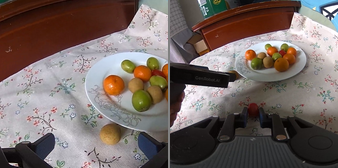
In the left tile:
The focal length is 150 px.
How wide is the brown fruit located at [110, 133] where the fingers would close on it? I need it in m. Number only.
0.03
